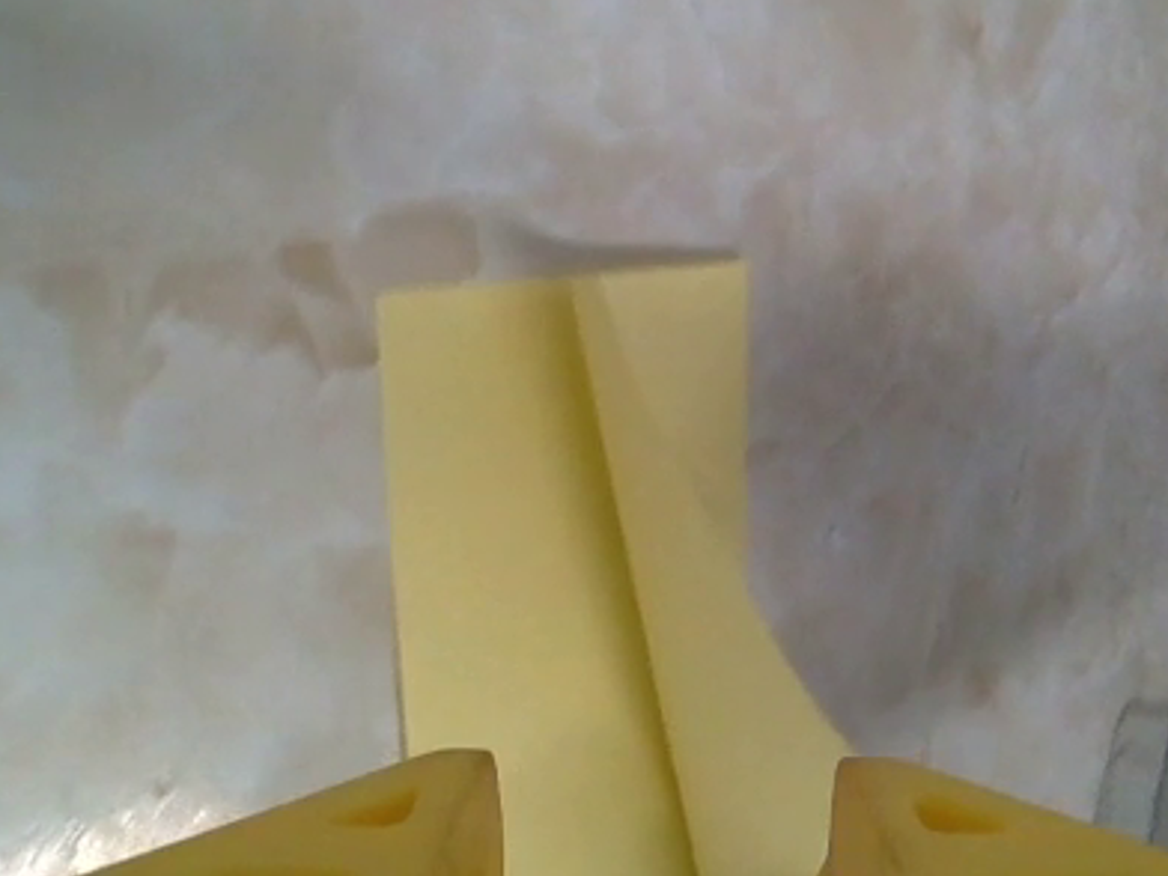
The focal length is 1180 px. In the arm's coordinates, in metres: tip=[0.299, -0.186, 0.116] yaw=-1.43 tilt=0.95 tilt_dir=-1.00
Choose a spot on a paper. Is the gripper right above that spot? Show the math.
Paper: pixel (588, 642)
Going straight down, the gripper lands at: (64, 587)
Gap right in the image ~ 0.102 m
Gap up in the image ~ -0.033 m
Image right, in the arm's axes = (cos(yaw), sin(yaw)) = (cos(-1.43), sin(-1.43)) = (0.140, -0.990)
Image up, in the arm's axes = (-sin(yaw), cos(yaw)) = (0.990, 0.140)
Move = gap right * image right + gap up * image up = 0.102 * (0.140, -0.990) + (-0.033) * (0.990, 0.140) = (-0.018, -0.106) m
New position = tip + move = (0.299, -0.186) + (-0.018, -0.106) = (0.281, -0.292) m
Length of the move = sqrt((-0.018)**2 + (-0.106)**2) = 0.108 m
Lined up (within 0.02 m)? 0.108 >= 0.02, so no
